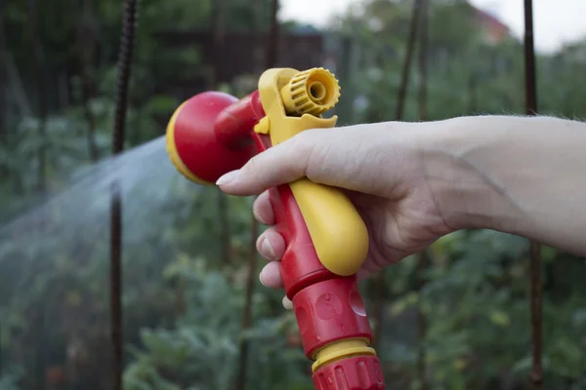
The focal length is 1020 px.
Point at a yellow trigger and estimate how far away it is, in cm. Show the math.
Position in the image: (314, 199)
Edge pixels: (285, 68), (348, 275)
Apparent size = sqrt((348 - 285)**2 + (275 - 68)**2) = 216 px
True size ~ 11.6 cm
Distance from the camera = focal length * true size / apparent size = 1020 * 11.6 / 216 = 54.8 cm
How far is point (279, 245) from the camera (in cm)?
56.5
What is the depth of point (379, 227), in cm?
62.9
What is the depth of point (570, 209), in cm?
50.4
